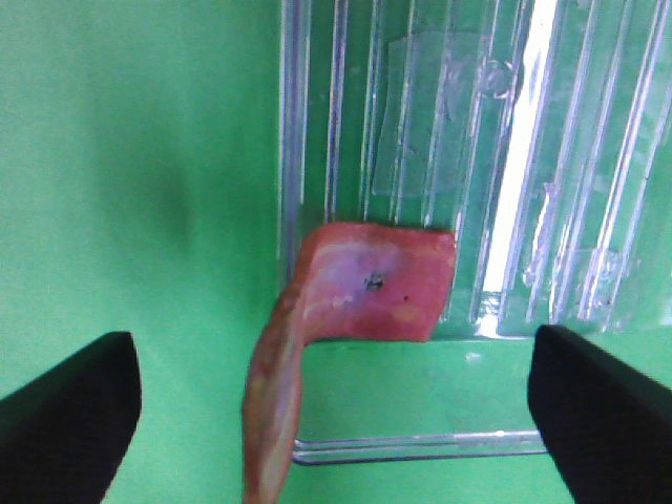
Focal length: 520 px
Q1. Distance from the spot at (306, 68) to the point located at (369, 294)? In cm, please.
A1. 7.7

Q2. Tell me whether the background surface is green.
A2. Yes, it is green.

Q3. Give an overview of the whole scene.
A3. A clear plastic object with long raised ridges sits on a green surface. A reddish-pink piece with a wide end and a narrow strip rests over its edge and extends toward the bottom of the view. Dark rounded shapes, likely the gripper's fingers, come in from the lower left and lower right.

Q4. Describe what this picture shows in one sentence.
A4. A reddish-pink, meat-like piece lies partly on a clear ridged plastic object against a green surface, with two dark rounded shapes at the lower corners.

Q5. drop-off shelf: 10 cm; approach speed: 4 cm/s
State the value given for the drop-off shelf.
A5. The drop-off shelf value is 10 cm.

